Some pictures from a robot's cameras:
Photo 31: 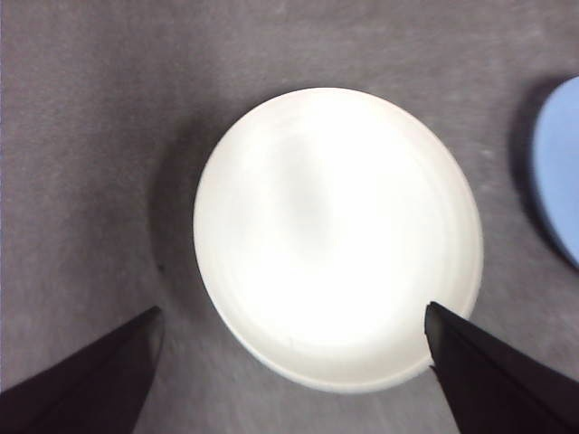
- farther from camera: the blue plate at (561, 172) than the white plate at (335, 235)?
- yep
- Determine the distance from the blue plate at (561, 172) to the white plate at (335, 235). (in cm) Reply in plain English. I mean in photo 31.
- The distance separating the blue plate at (561, 172) and the white plate at (335, 235) is roughly 21.4 cm.
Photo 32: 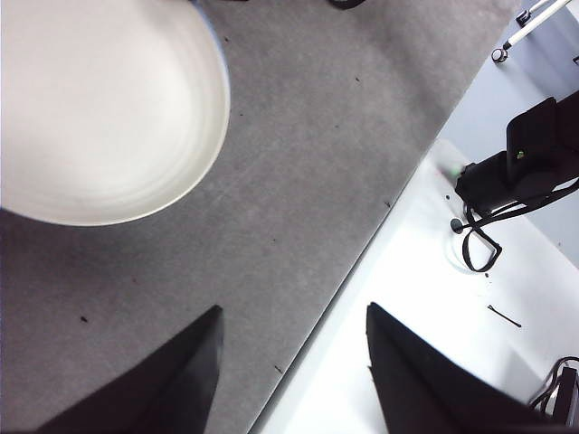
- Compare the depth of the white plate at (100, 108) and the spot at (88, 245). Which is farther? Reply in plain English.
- Of the white plate at (100, 108) and the spot at (88, 245), the one with the larger depth is the spot at (88, 245).
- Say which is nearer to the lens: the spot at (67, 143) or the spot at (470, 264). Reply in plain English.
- Of the two, the spot at (67, 143) and the spot at (470, 264), the one nearest the camera is the spot at (67, 143).
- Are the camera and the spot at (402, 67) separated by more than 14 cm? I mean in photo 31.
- yep
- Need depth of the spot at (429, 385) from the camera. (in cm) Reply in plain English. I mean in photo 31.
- The camera sees the spot at (429, 385) at a depth of 29.5 cm.
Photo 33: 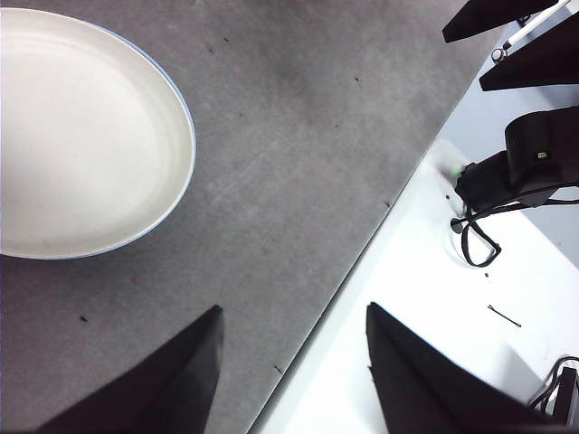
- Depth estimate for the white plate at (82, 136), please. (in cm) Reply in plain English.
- In camera coordinates, the white plate at (82, 136) has a depth of 32.7 cm.
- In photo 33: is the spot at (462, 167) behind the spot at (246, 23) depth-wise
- yep
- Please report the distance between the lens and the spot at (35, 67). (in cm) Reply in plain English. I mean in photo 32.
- The spot at (35, 67) has a depth from the camera of 25.1 cm.
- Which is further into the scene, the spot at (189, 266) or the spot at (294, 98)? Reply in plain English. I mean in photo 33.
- Comparing the spot at (189, 266) with the spot at (294, 98), the object at greater depth is the spot at (294, 98).
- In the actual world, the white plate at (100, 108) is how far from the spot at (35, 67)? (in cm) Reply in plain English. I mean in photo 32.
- Taking depth into account, the white plate at (100, 108) and the spot at (35, 67) are 4.1 cm apart.
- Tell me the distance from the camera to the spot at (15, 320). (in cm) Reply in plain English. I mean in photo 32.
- In camera coordinates, the spot at (15, 320) has a depth of 27.8 cm.
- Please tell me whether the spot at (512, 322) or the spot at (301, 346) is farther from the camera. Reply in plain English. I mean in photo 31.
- Out of the spot at (512, 322) and the spot at (301, 346), the one further from the camera is the spot at (512, 322).
